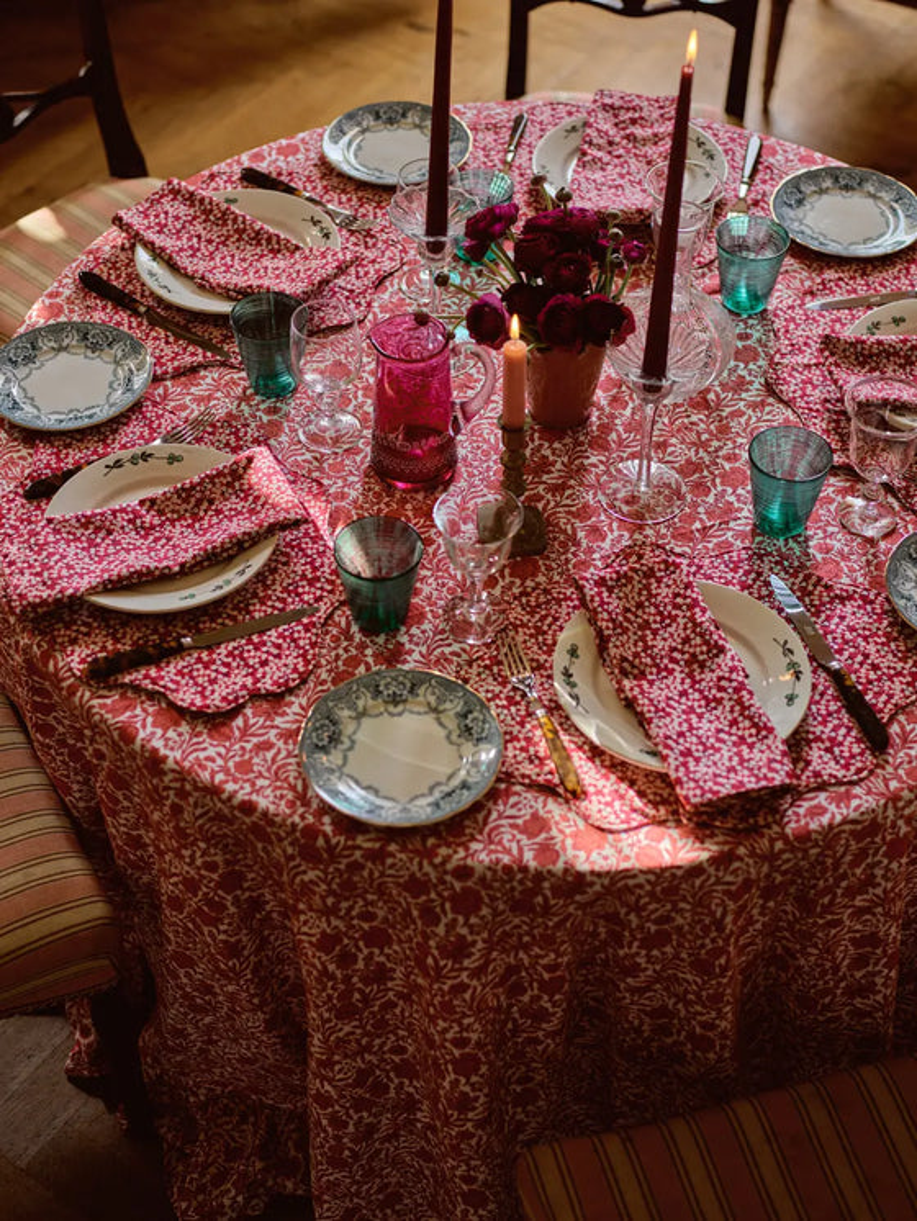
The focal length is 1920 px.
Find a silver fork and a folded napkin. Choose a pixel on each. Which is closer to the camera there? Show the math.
Silver fork: at (166, 439), depth ≈ 207.4 cm
Folded napkin: at (683, 680), depth ≈ 179.0 cm
Compare the depths: 179.0 < 207.4
Closer to the camera: folded napkin
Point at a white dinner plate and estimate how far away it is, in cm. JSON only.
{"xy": [744, 637], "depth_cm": 184.3}
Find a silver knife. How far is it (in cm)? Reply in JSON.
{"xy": [189, 642], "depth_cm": 184.5}
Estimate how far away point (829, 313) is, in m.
2.207
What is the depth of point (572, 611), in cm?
188.0
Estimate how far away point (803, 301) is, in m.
2.226
